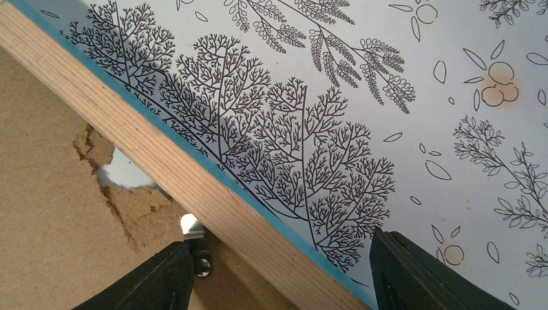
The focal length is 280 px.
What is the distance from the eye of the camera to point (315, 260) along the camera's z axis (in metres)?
0.090

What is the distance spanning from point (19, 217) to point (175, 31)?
9.4 cm

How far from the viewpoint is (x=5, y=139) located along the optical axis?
10.5cm

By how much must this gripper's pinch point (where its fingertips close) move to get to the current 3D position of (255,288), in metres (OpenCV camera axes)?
(-0.009, 0.014, 0.007)

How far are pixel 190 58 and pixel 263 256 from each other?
0.271 feet

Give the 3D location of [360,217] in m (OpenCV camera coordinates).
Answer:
(0.033, 0.023, 0.106)

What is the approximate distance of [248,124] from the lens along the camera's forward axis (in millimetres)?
111

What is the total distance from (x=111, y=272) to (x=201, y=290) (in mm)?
34

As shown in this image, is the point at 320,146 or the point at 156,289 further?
the point at 320,146

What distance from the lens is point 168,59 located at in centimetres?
11.4

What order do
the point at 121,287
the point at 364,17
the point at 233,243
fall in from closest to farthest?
1. the point at 121,287
2. the point at 233,243
3. the point at 364,17

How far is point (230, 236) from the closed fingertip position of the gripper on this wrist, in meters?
0.019

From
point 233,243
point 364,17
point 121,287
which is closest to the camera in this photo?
point 121,287

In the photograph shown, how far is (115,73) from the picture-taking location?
0.378 ft

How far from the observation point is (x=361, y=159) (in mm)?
107

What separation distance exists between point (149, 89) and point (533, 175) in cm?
15.4

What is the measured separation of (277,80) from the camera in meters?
0.111

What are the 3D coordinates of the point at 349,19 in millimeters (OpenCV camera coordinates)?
(30, -56, 111)

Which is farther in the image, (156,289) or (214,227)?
(214,227)

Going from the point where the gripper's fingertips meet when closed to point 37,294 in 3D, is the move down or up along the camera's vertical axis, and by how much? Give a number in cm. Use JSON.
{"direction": "down", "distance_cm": 1.8}

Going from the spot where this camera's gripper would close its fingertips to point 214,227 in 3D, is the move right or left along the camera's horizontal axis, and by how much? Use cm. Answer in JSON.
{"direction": "left", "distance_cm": 2.2}

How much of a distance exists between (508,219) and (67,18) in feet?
0.643

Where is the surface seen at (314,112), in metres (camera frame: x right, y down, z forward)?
(0.015, -0.018, 0.110)

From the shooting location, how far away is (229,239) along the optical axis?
91mm

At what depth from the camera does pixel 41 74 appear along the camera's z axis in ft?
0.315

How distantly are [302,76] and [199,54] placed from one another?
0.143 feet
